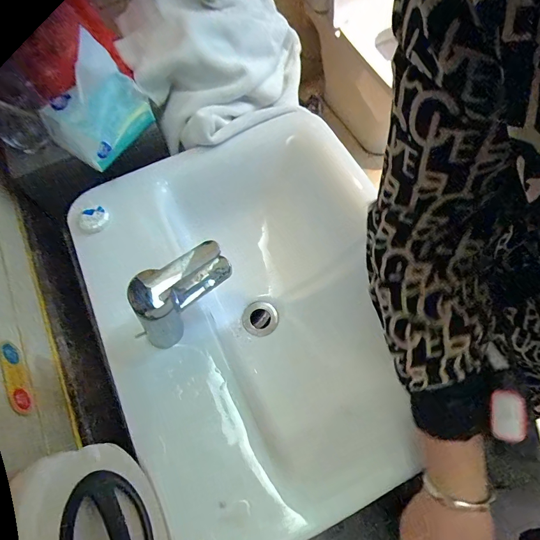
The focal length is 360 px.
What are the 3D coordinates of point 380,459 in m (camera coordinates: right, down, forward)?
(0.128, 0.219, 0.417)

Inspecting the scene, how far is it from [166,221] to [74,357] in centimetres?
23.9

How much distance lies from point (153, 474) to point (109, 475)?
0.07 meters

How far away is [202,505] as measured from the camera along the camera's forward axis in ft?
1.27

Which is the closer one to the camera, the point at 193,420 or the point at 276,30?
the point at 193,420

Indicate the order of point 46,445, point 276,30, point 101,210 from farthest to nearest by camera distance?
point 276,30, point 101,210, point 46,445

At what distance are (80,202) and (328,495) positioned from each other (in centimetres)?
50.2

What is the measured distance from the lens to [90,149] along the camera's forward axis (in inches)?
20.26

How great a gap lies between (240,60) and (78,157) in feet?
0.96

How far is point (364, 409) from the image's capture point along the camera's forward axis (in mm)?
476

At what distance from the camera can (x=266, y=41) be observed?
0.63m

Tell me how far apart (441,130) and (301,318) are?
41.5cm

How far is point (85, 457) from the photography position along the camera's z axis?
328mm

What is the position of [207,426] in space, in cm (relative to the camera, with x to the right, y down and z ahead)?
(-7.4, 18.4, 42.4)

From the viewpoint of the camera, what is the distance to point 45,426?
15.52 inches

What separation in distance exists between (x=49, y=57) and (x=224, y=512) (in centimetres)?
60.9

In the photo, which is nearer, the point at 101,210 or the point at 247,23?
the point at 101,210

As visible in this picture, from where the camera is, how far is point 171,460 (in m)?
0.40

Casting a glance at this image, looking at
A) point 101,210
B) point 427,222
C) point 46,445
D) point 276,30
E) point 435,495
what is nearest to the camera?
point 427,222

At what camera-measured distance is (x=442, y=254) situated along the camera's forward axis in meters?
0.28

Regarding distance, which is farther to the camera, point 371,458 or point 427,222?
point 371,458

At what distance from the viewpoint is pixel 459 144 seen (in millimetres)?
222

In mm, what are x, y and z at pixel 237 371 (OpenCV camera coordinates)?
(-50, 154, 550)
